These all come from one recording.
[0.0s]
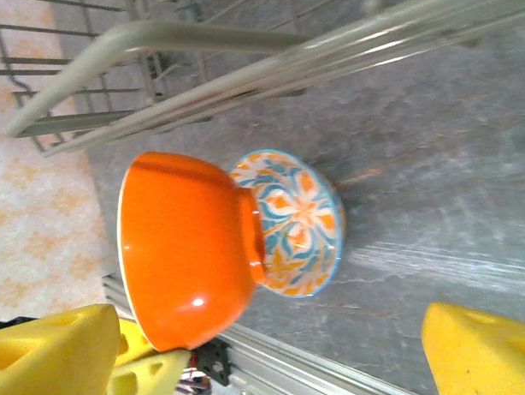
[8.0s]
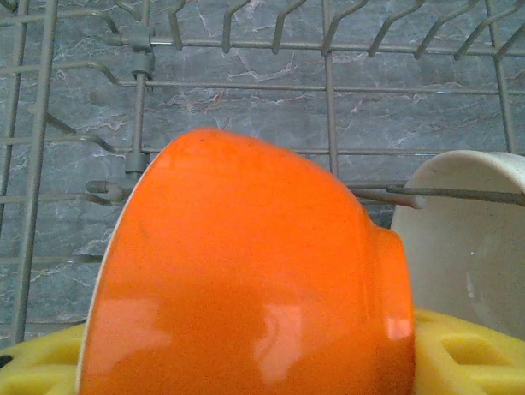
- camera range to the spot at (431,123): 0.233 m
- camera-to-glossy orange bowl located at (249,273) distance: 0.064 m
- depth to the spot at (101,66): 0.212 m
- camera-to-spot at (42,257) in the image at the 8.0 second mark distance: 0.201 m
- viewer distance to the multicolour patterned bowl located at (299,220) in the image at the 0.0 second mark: 0.307 m
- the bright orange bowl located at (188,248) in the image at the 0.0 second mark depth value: 0.151 m
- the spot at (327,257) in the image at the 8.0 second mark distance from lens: 0.070 m
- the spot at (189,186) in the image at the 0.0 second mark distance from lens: 0.161 m
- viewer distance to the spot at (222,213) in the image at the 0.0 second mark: 0.161 m
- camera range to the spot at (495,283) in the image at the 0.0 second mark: 0.217 m
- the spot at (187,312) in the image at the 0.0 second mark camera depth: 0.155 m
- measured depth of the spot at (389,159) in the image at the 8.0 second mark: 0.226 m
